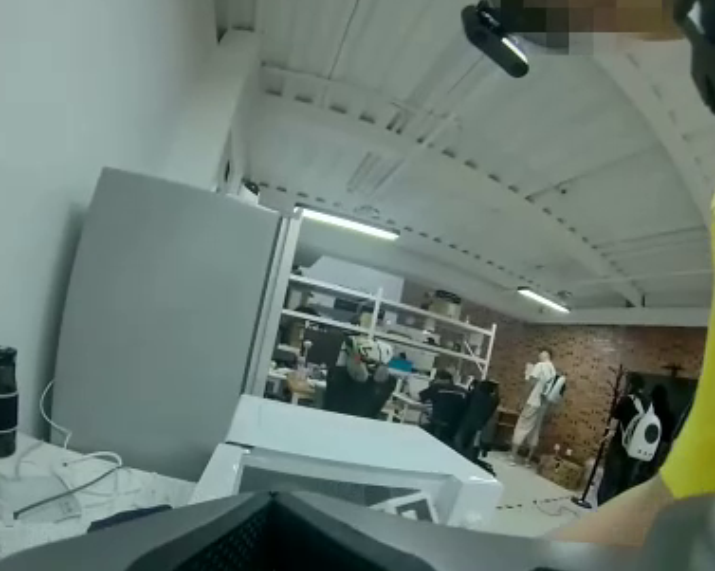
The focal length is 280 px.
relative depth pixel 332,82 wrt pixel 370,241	-2.37 m
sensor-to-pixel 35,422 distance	0.40 m
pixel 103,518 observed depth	0.26 m
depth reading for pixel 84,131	0.54 m
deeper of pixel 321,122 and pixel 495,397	Pixel 495,397
